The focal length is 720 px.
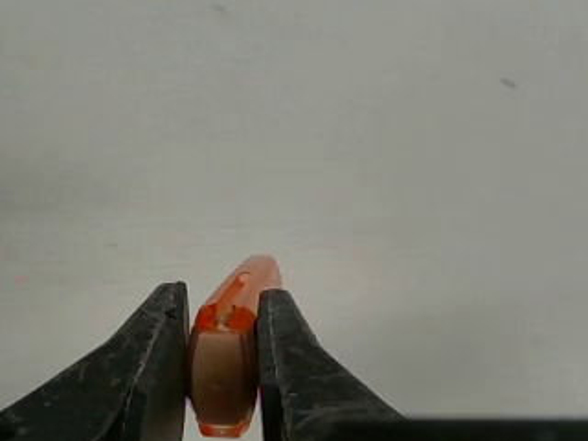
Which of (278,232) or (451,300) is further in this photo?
(451,300)

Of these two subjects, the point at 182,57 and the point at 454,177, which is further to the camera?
the point at 454,177

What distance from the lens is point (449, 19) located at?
50.7cm

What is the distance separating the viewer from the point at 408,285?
458mm

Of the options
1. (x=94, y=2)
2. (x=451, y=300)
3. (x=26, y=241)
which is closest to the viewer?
(x=26, y=241)

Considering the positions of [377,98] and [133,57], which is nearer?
[133,57]

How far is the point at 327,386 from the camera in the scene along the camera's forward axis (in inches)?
3.63

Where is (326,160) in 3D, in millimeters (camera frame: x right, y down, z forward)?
(20, -37, 456)

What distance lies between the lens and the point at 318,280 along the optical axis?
1.444 ft

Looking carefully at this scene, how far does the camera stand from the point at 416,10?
0.500 metres

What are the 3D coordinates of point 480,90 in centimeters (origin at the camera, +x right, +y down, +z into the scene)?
(12.8, -8.9, 50.3)

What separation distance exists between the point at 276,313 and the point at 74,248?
0.975 ft

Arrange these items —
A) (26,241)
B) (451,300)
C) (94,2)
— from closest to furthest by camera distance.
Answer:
1. (26,241)
2. (94,2)
3. (451,300)

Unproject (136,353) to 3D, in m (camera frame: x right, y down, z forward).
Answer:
(-0.023, 0.019, 0.104)

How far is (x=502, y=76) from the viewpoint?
0.512m

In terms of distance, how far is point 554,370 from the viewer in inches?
18.88

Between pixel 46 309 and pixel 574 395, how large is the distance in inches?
13.31

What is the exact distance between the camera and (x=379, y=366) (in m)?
0.442

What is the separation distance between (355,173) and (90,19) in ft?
0.616

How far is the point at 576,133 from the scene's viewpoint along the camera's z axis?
0.522m

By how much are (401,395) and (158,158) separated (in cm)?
20.4

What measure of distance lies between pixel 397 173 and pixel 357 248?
0.192 feet

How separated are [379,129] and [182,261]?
6.16 inches
